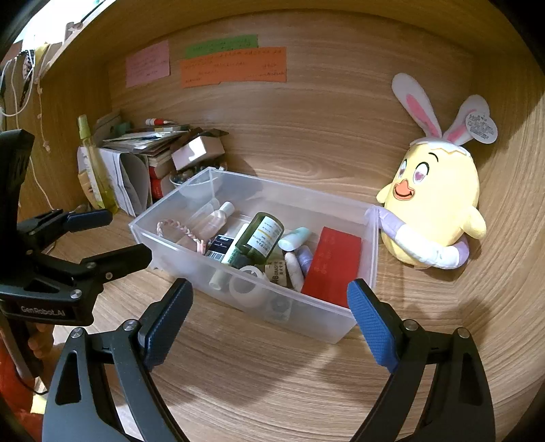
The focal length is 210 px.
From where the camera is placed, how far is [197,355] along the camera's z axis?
6.69 inches

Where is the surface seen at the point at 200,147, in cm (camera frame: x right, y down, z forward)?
(-11.2, -13.0, 32.0)

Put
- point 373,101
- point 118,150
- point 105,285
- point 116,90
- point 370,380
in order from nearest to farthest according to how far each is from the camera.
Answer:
point 370,380, point 105,285, point 373,101, point 118,150, point 116,90

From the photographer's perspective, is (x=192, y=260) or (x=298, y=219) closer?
(x=192, y=260)

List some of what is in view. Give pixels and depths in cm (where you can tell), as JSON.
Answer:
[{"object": "red box", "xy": [332, 265], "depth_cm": 22.1}, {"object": "clear plastic bin", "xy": [370, 238]}, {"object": "tape roll", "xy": [245, 287], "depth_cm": 17.0}, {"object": "braided pink band", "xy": [179, 230]}, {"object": "dark green bottle", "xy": [261, 238], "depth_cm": 23.6}]

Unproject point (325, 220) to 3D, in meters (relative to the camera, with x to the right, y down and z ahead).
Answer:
(0.080, -0.008, 0.285)

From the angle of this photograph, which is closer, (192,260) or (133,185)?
(192,260)

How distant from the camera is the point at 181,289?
0.311 ft

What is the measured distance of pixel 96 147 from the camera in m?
0.28

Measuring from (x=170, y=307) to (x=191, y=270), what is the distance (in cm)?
12.3

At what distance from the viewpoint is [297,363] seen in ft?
0.55

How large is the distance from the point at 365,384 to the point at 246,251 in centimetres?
19.2

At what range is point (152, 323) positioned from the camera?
68 mm

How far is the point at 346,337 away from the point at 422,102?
321mm

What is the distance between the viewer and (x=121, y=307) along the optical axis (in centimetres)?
20.2

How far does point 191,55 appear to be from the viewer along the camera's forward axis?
279 millimetres

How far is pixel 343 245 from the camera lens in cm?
24.8

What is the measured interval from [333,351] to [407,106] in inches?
13.24
